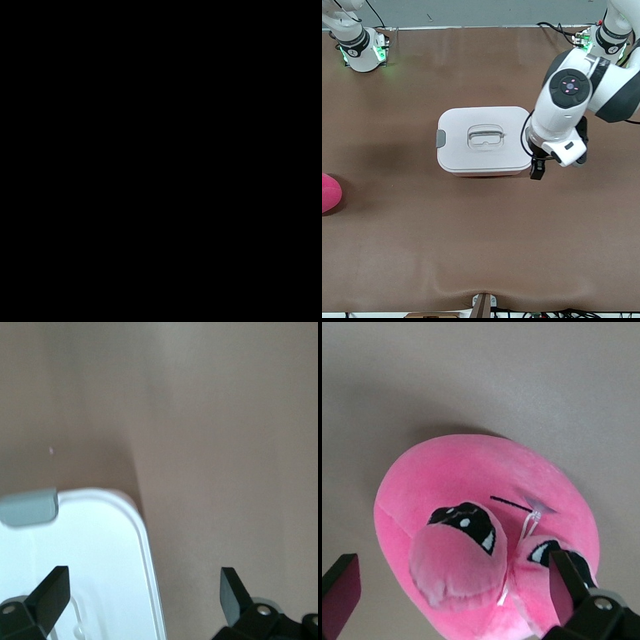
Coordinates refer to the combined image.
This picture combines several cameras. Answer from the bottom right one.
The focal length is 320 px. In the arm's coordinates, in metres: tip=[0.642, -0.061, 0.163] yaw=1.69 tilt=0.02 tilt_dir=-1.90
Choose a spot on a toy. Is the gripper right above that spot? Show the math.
Toy: pixel (483, 522)
Where the gripper would land: (455, 558)
Error right in the picture ≈ 0.015 m
Error up in the picture ≈ 0.014 m
Picture right, in the arm's axes = (cos(yaw), sin(yaw)) = (cos(1.69), sin(1.69)) = (-0.119, 0.993)
Picture up, in the arm's axes = (-sin(yaw), cos(yaw)) = (-0.993, -0.119)
Move = error right × picture right + error up × picture up = 0.015 × (-0.119, 0.993) + 0.014 × (-0.993, -0.119) = (-0.016, 0.013) m
New position = tip + move = (0.642, -0.061) + (-0.016, 0.013) = (0.626, -0.048) m
Length of the move = √((-0.016)² + 0.013²) = 0.021 m
Lined up (within 0.02 m)? 0.021 ≥ 0.02, so no
